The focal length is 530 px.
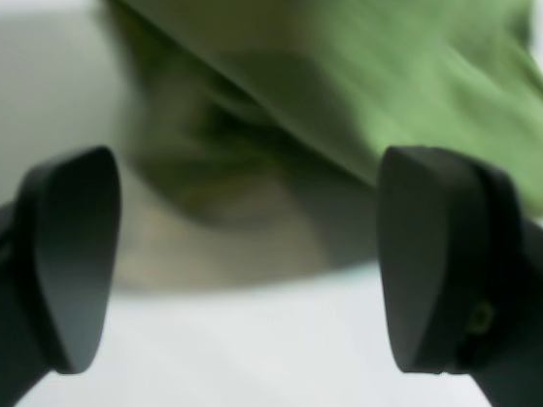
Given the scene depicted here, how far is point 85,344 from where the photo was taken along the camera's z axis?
95mm

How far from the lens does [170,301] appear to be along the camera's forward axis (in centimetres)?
21.3

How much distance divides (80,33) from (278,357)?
23.8 centimetres

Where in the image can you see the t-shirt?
(368, 23)

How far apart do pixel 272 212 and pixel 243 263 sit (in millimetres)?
29

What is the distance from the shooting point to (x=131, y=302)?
212mm

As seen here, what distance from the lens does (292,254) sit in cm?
22.5

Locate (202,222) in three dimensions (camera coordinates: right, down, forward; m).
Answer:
(-0.031, 0.009, 0.237)

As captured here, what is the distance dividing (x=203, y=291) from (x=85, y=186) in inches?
4.89

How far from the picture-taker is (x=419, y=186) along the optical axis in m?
0.090

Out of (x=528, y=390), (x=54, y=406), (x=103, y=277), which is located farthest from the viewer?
(x=54, y=406)

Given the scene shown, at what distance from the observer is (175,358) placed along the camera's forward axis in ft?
0.649

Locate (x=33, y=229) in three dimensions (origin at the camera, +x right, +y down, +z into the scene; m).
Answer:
(-0.037, 0.004, 0.080)

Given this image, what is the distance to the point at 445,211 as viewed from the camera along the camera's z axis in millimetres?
80

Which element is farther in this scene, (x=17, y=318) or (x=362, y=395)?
(x=362, y=395)

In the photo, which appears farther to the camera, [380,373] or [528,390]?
[380,373]

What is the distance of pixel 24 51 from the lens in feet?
1.030

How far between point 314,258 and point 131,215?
8.6 centimetres
